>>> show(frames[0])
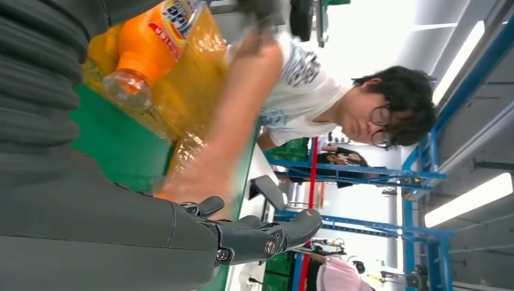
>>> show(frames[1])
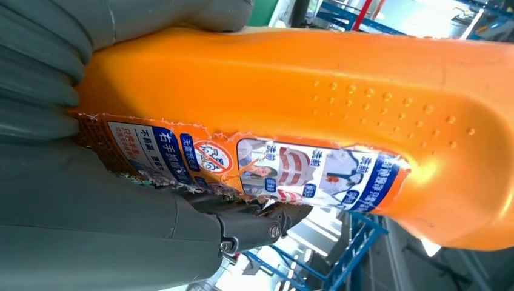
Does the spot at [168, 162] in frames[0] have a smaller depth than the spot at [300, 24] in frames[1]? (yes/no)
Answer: Yes.
